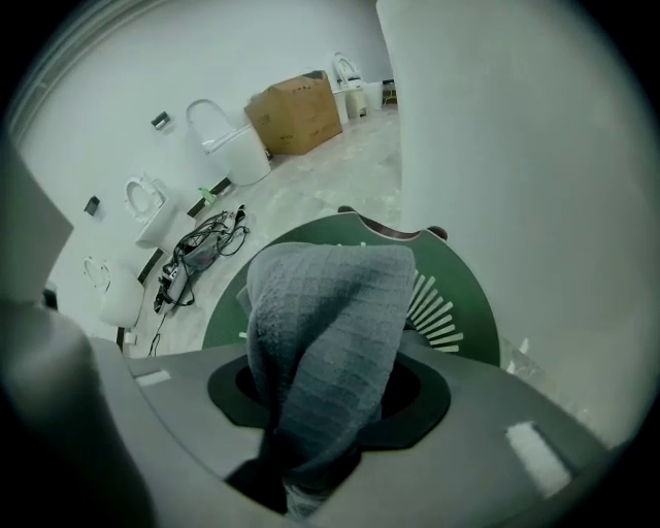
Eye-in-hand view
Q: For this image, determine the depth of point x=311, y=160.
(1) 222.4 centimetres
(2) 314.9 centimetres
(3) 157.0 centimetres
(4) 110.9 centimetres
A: (4)
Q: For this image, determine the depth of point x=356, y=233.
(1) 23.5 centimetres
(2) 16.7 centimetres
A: (1)
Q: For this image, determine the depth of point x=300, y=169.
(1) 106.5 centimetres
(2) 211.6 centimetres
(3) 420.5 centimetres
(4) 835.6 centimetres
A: (1)
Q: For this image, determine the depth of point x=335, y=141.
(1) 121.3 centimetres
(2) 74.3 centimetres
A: (1)
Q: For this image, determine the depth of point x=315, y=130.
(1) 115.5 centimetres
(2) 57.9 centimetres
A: (1)
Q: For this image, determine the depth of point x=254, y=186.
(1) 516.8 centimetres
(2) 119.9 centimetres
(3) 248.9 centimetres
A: (2)
